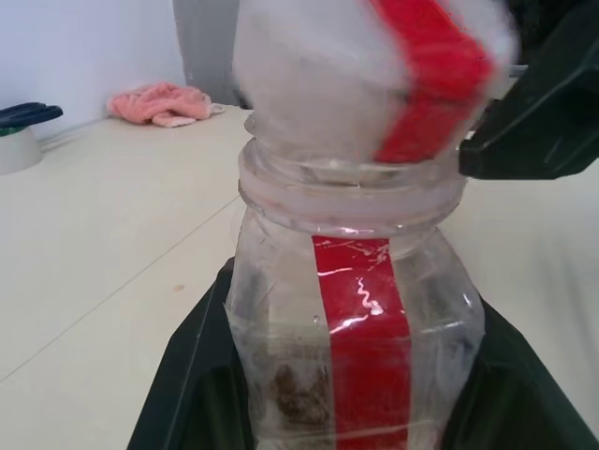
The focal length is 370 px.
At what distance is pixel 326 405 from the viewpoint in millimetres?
60

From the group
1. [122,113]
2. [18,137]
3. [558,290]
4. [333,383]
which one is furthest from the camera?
[122,113]

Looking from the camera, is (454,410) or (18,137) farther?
(18,137)

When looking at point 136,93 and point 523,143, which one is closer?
point 523,143

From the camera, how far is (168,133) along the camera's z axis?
608mm

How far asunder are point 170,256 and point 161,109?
41.5 cm

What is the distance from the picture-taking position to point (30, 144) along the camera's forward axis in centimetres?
50.0

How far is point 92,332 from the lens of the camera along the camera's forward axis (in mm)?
241

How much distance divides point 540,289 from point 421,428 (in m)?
0.25

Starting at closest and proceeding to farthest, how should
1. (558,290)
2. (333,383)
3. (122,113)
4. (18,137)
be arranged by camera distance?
(333,383) < (558,290) < (18,137) < (122,113)

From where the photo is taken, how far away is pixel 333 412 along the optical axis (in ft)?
0.20

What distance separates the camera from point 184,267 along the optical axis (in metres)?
0.30

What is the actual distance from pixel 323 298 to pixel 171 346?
0.03 metres

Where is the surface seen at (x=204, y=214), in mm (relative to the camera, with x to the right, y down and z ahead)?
(-94, -14, 368)

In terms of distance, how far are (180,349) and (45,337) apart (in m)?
0.23

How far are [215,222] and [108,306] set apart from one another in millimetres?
124

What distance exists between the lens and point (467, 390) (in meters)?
0.06

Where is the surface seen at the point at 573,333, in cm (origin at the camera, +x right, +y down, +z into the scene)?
(17.1, 6.5, 22.9)

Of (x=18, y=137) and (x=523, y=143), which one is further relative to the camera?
(x=18, y=137)

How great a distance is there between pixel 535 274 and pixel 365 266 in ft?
0.90

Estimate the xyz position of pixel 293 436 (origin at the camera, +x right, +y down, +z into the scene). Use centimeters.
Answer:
(-0.1, 3.6, 6.3)

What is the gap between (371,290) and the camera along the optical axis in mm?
60

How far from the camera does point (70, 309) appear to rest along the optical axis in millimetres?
260
